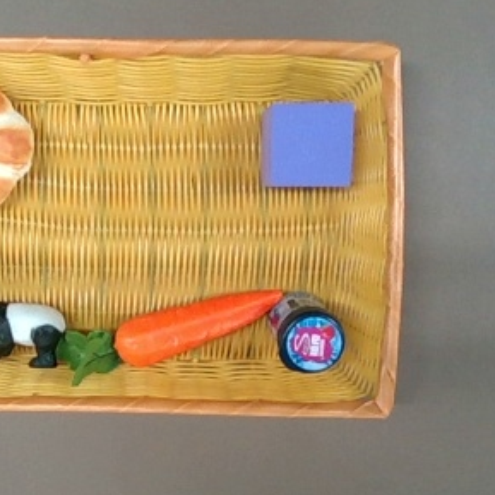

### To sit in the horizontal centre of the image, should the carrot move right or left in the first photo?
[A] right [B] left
A

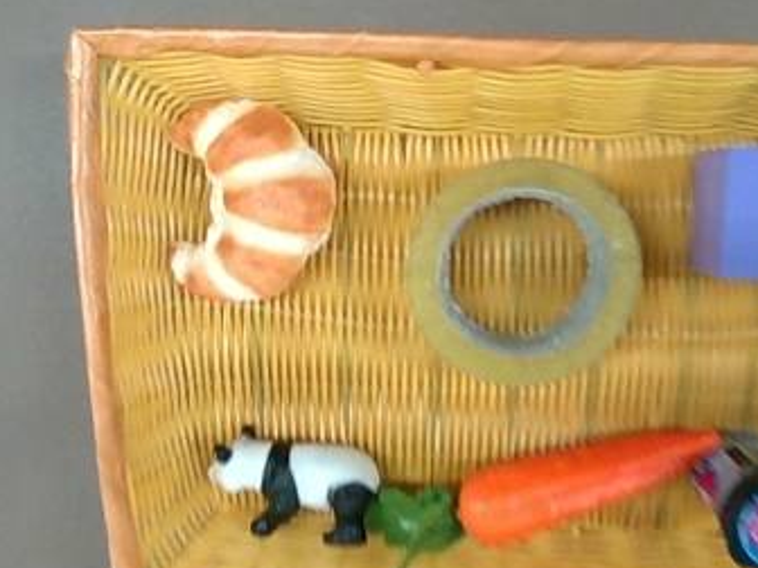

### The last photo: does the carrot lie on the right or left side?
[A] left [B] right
B

